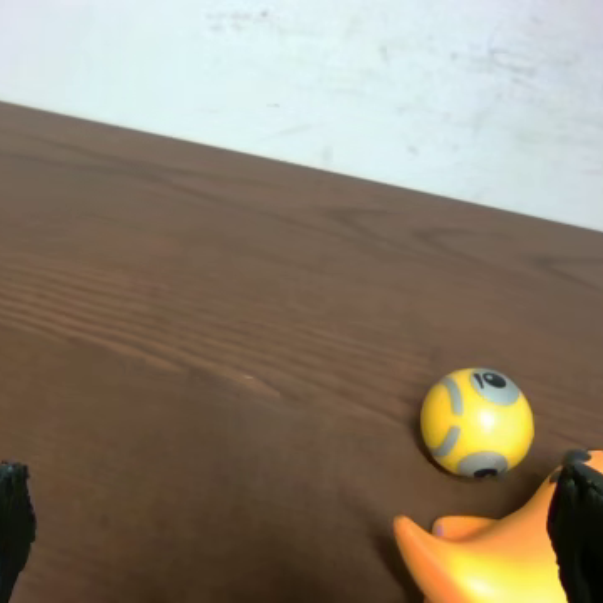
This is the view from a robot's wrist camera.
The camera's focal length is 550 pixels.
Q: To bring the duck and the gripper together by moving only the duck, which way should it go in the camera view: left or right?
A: left
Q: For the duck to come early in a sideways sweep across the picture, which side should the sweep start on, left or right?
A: right
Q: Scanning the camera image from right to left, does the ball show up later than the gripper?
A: no
